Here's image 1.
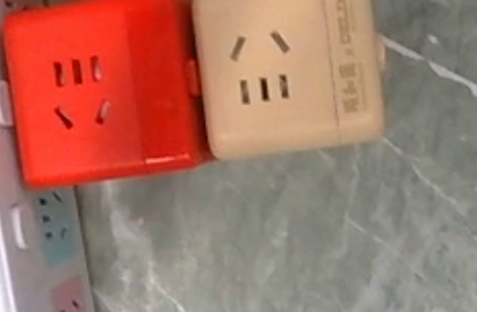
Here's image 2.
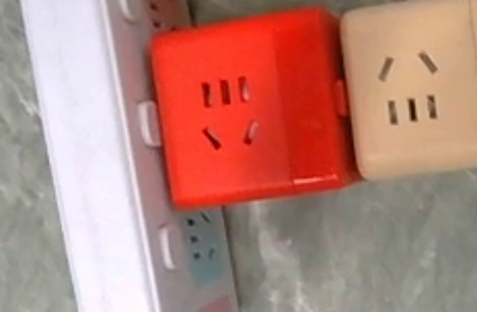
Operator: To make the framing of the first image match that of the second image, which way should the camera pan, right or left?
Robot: left
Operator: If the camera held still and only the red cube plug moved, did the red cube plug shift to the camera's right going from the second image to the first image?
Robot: no
